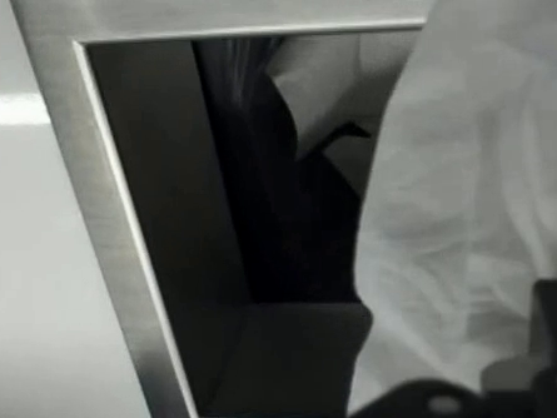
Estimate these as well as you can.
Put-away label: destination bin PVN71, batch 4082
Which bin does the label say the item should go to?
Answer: Bin PVN71
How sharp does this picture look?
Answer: Soft and somewhat blurry
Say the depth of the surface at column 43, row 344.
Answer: ~0.361 m
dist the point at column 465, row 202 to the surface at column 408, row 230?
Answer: ~0.014 m
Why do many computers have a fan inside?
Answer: The fan moves air through the computer to keep its parts from overheating.
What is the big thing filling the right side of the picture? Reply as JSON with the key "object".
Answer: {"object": "wrinkled pale sheet of paper or cloth"}
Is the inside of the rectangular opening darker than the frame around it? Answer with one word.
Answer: Yes
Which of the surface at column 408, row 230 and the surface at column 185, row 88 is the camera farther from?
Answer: the surface at column 185, row 88
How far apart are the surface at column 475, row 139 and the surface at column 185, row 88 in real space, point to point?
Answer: ~0.182 m
